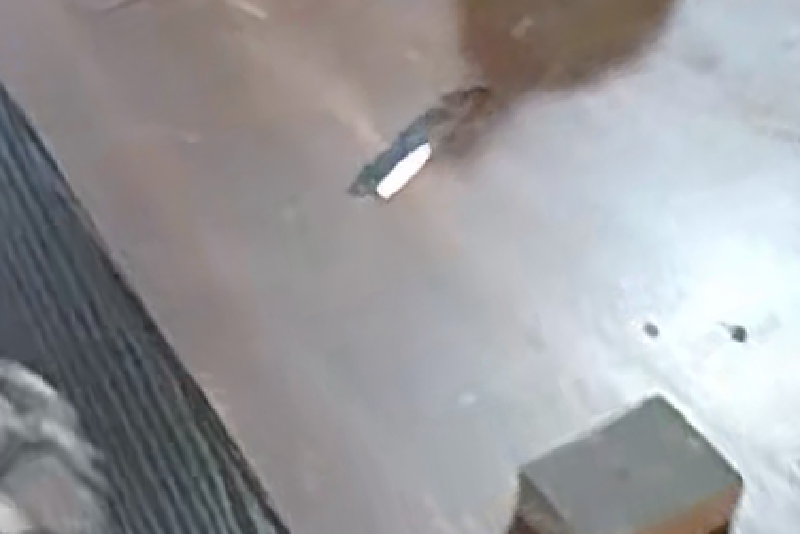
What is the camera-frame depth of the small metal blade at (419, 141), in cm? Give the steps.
Edge pixels: (361, 198), (482, 84)
Real span across the view ≈ 8.1 cm
Span in the image = √((482 - 361)² + (198 - 84)²) = 166 px
Focal length ≈ 1500 px
Distance = focal length × real span / span in the image = 1500 × 8.1 / 166 = 73.2 cm
